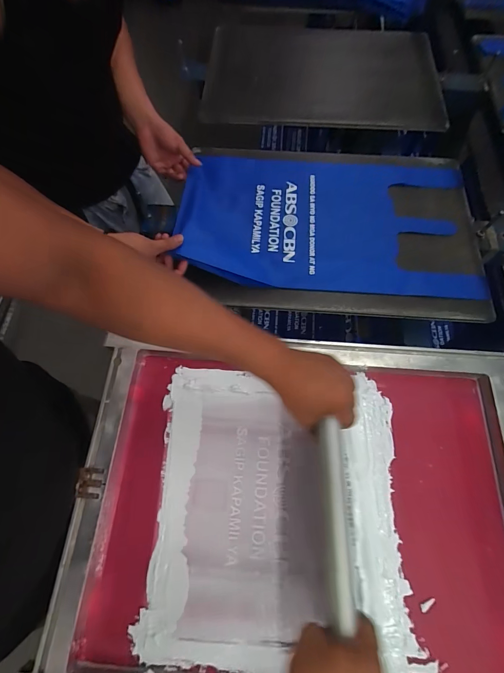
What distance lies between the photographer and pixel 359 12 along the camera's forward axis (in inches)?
36.16

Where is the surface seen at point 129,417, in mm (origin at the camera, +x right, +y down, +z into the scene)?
(-192, 127, 488)

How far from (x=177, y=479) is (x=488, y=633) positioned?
1.453 feet

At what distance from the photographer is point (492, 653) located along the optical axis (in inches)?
15.18

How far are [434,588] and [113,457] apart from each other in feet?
1.538

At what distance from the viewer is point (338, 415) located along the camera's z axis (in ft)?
1.157

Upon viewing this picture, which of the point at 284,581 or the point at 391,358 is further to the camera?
the point at 391,358

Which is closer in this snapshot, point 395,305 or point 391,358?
point 391,358

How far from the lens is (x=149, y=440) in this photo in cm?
47.9

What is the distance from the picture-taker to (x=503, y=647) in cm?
38.6

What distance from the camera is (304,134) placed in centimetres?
184.2

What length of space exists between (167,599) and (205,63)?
3.794 ft

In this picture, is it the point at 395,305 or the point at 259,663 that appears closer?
the point at 259,663

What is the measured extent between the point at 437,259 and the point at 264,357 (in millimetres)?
459

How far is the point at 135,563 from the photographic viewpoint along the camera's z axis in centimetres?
42.6

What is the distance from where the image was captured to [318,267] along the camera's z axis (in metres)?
0.593

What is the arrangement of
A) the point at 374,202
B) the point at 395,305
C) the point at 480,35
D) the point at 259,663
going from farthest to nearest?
the point at 480,35
the point at 374,202
the point at 395,305
the point at 259,663

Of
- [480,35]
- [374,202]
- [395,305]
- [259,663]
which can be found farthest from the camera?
[480,35]

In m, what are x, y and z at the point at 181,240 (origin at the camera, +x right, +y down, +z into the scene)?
(-0.118, -0.161, 0.523)

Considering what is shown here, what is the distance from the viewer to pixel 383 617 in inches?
15.56

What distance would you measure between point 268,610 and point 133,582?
0.183 metres

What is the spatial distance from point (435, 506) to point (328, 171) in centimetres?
64.9

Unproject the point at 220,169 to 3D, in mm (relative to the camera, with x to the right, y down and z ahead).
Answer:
(-65, -348, 651)
